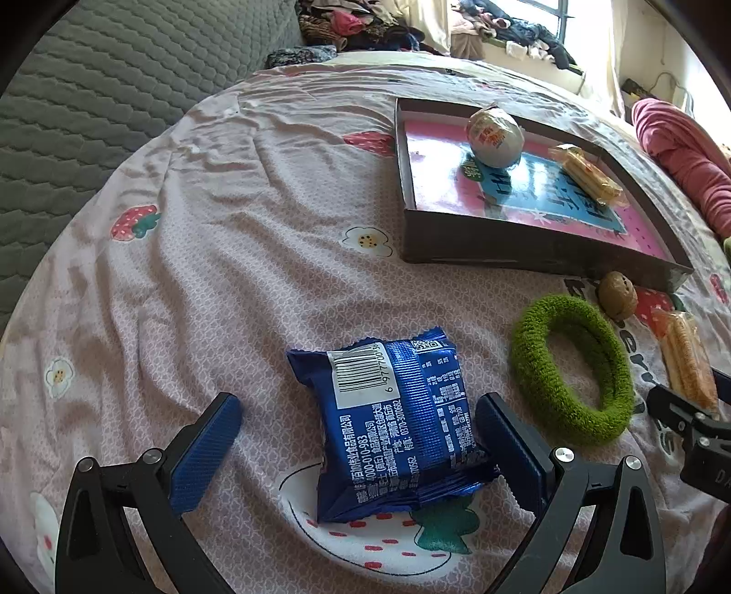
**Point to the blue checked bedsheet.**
I can't tell, because I don't see any blue checked bedsheet.

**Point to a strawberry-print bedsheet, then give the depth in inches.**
[219, 228], 7 inches

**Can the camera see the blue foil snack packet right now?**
yes

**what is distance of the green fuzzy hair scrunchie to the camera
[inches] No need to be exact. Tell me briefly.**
Roughly 5 inches from the viewpoint.

